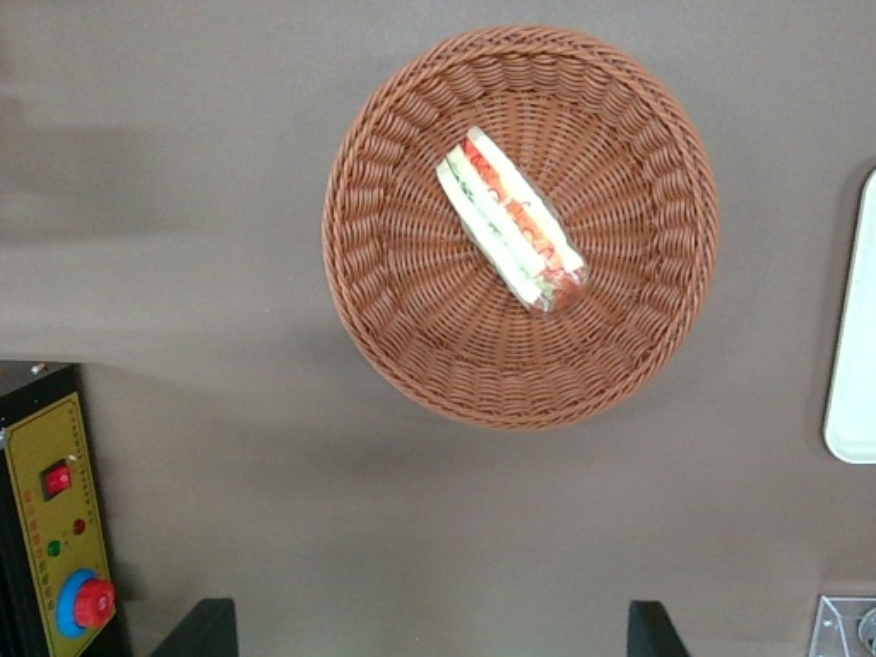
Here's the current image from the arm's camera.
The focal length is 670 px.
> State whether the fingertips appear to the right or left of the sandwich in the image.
Left.
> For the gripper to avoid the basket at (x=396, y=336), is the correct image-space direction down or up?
Down.
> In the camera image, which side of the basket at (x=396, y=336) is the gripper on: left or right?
Right.
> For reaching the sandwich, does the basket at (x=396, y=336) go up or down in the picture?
Up.
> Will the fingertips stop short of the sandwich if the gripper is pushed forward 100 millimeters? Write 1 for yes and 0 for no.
1
